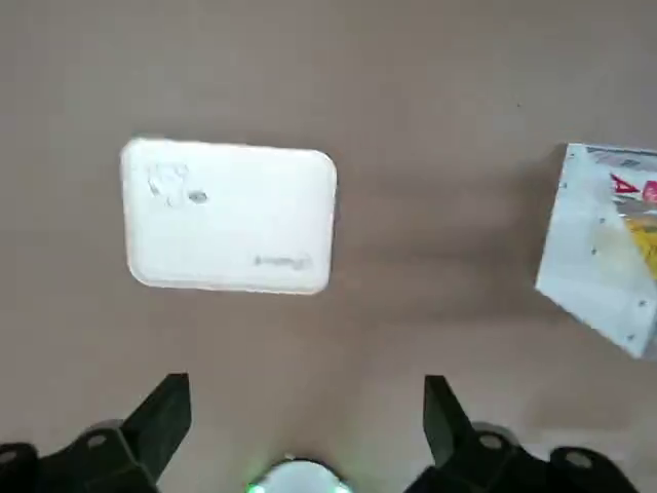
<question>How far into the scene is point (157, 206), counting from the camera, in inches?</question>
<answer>Point (157, 206) sits about 23.4 inches away.</answer>
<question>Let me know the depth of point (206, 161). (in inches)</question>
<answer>22.8 inches or so.</answer>
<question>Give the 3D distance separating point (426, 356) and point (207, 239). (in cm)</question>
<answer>Somewhere around 41.6 centimetres.</answer>
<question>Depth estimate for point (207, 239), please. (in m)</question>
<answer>Roughly 0.613 metres from the viewpoint.</answer>
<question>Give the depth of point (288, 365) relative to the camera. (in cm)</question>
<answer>Close to 68.3 centimetres.</answer>
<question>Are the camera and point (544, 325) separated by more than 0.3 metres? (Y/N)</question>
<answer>Y.</answer>
